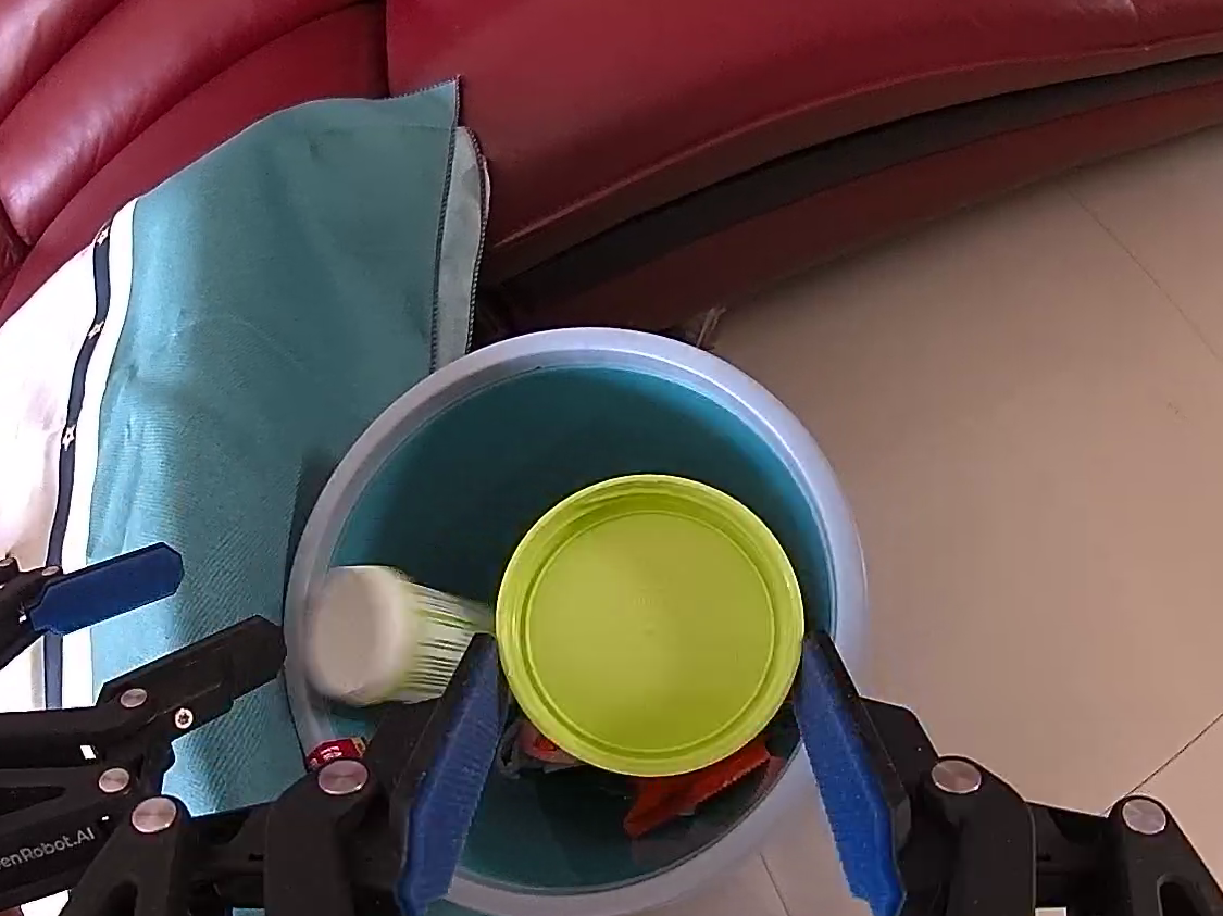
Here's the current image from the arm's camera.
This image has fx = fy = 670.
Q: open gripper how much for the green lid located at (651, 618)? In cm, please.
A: 5.6 centimeters
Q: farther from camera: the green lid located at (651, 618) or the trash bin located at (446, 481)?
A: The trash bin
